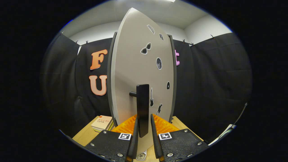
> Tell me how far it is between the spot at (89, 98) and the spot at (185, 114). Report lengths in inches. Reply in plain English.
The 3D distance between the spot at (89, 98) and the spot at (185, 114) comes to 52.2 inches.
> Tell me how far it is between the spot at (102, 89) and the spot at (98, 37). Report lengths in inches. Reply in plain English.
The 3D distance between the spot at (102, 89) and the spot at (98, 37) comes to 35.0 inches.
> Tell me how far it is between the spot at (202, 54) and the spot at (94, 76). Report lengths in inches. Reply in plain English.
The 3D distance between the spot at (202, 54) and the spot at (94, 76) comes to 59.0 inches.
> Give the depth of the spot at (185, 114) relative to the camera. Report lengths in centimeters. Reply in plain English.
The spot at (185, 114) has a depth from the camera of 90.2 centimeters.
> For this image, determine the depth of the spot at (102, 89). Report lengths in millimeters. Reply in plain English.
The range from the camera to the spot at (102, 89) is 706 millimeters.
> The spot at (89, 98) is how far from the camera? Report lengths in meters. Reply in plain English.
Relative to the camera, the spot at (89, 98) sits at a depth of 0.687 meters.
